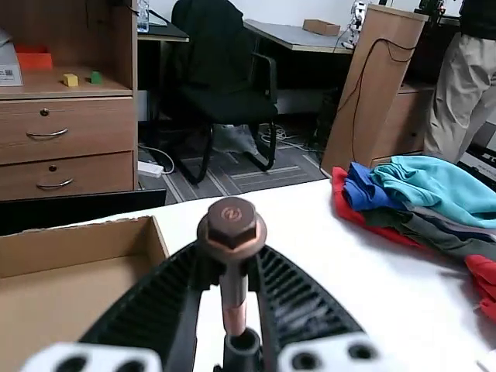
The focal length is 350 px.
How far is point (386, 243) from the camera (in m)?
0.496
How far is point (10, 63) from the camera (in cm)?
108.0
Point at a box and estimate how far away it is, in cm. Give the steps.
Position in the image: (318, 26)
Edges: (304, 23), (339, 32)
Apparent size = sqrt((339 - 304)^2 + (32 - 23)^2) = 36 px
True size: about 25.6 cm
Distance from the camera = focal length * true size / apparent size = 350 * 25.6 / 36 = 248.9 cm
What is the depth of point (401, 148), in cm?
191.8
